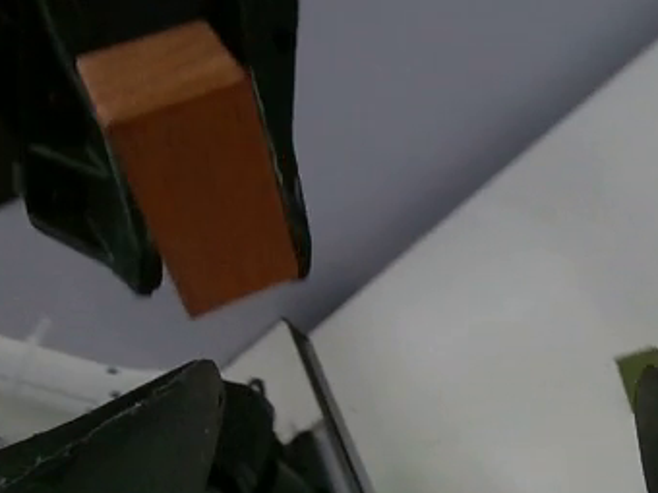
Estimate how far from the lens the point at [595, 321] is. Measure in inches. It's about 21.2 inches away.
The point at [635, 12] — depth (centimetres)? Close to 80.1 centimetres.
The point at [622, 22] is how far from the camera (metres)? It's roughly 0.802 metres from the lens.
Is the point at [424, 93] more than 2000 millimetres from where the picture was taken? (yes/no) no
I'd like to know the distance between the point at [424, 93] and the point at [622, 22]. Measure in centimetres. 23.7 centimetres
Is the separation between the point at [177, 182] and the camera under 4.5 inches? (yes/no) no
